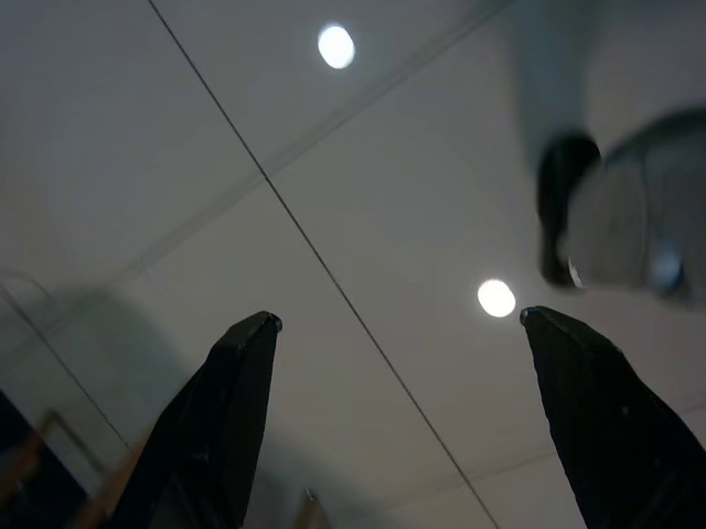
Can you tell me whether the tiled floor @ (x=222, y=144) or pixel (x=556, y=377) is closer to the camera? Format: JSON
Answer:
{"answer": "pixel (x=556, y=377)"}
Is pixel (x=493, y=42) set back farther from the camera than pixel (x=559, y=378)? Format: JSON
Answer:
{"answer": true}
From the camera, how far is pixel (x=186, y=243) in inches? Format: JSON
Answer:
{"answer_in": 30.0}
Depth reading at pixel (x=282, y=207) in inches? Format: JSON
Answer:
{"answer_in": 27.0}
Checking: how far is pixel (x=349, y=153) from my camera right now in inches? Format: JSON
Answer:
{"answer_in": 25.0}
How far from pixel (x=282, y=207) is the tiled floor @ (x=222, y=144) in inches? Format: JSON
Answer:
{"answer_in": 5.1}
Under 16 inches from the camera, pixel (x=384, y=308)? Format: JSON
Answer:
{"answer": false}
